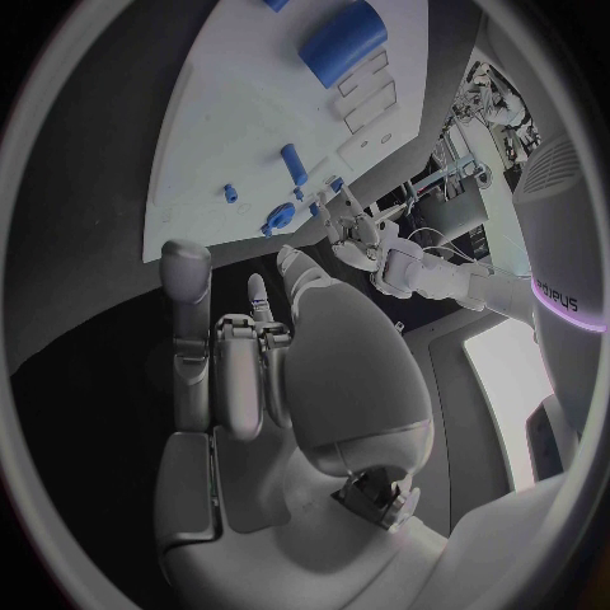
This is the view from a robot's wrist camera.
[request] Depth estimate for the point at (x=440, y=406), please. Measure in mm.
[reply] Looks like 1239 mm.
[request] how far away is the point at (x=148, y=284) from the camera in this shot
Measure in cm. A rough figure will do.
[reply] The point at (x=148, y=284) sits about 24 cm away.
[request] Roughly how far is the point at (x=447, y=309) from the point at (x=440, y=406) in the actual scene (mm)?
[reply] The distance is about 1667 mm.
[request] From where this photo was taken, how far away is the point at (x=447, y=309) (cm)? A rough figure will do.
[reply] 225 cm from the camera.
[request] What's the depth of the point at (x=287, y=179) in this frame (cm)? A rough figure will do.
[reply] I'd estimate 23 cm.
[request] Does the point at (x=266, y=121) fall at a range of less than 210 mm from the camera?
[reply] yep
